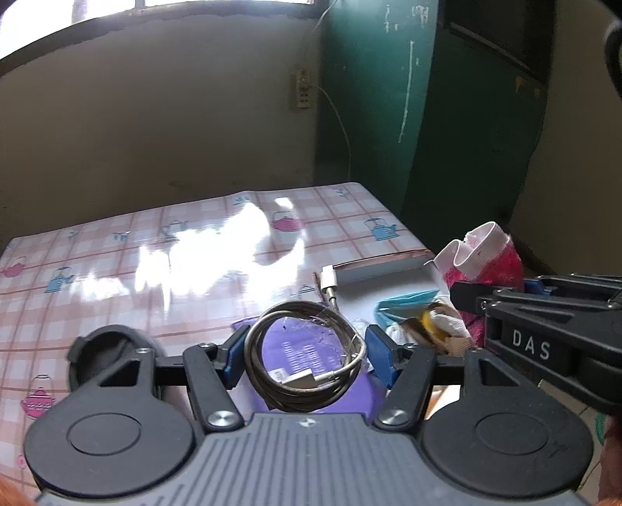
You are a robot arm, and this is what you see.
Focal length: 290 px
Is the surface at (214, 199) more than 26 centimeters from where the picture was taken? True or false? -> True.
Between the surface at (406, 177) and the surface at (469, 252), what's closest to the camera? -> The surface at (469, 252).
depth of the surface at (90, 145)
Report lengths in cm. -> 70.6 centimeters.
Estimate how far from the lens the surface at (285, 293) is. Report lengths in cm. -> 36.1 centimeters.
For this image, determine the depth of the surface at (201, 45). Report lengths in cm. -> 69.3 centimeters.
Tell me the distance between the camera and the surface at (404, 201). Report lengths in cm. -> 74.3 centimeters.
